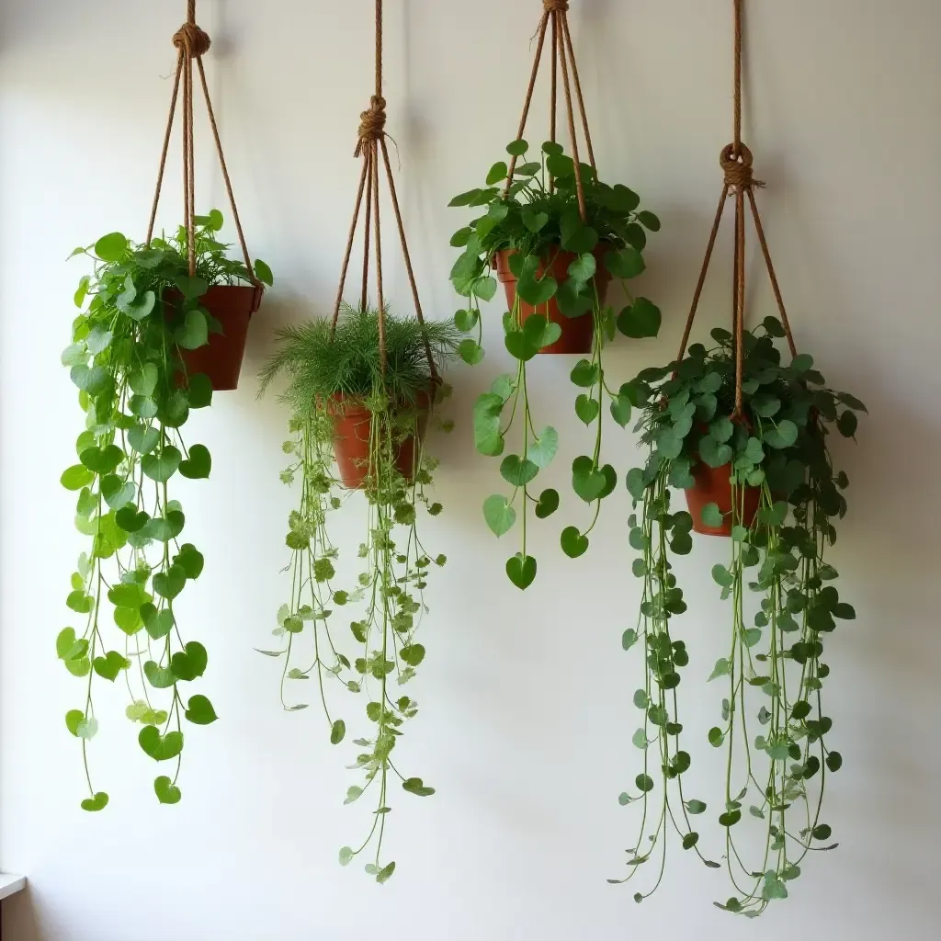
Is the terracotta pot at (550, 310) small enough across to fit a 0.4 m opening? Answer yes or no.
Yes.
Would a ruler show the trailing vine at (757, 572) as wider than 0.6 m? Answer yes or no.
No.
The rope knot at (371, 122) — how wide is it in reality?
Approximately 0.04 m.
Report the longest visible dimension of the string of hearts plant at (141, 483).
Approximately 0.75 m.
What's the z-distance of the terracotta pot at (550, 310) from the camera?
Approximately 1.71 m.
